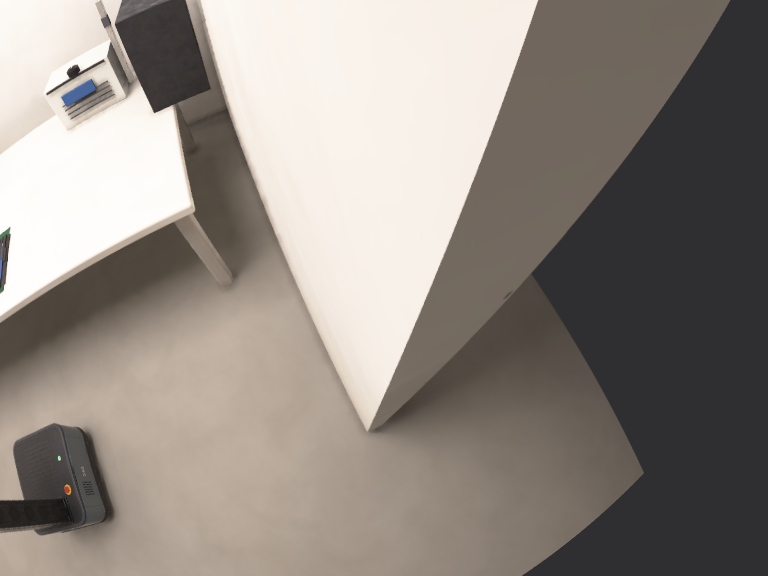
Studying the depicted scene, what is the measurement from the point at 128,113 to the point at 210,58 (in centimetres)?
90.7

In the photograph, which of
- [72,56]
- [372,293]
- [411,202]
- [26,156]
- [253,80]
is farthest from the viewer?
[72,56]

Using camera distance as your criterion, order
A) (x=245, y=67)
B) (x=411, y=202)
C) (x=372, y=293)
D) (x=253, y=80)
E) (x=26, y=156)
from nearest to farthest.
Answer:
1. (x=411, y=202)
2. (x=372, y=293)
3. (x=253, y=80)
4. (x=245, y=67)
5. (x=26, y=156)

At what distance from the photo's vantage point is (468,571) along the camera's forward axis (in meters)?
1.268

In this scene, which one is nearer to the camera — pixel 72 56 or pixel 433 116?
pixel 433 116

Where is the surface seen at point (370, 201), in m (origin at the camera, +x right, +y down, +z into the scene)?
(-0.005, -0.031, 0.130)

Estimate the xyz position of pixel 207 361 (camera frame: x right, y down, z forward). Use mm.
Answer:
(-850, 354, 1602)

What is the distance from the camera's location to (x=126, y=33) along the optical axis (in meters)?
0.925

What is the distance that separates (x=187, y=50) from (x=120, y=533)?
7.413 feet

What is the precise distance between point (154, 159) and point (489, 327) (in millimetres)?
1694

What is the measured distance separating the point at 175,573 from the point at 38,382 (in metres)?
1.357

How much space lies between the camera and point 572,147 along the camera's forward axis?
0.072 m

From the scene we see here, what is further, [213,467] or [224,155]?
[224,155]

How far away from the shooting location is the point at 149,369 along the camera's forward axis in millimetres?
1556

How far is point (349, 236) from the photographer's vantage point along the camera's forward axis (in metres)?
0.188

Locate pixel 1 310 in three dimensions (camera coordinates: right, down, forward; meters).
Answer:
(-1.531, 0.090, 0.888)

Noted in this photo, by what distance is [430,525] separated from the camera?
1361mm

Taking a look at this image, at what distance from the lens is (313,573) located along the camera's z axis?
1.237 metres

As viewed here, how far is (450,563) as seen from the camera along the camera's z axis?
1285 millimetres

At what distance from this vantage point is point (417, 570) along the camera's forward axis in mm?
1268

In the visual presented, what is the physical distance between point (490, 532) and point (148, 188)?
6.605 feet

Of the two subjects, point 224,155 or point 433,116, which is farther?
point 224,155

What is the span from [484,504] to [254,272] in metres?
1.587
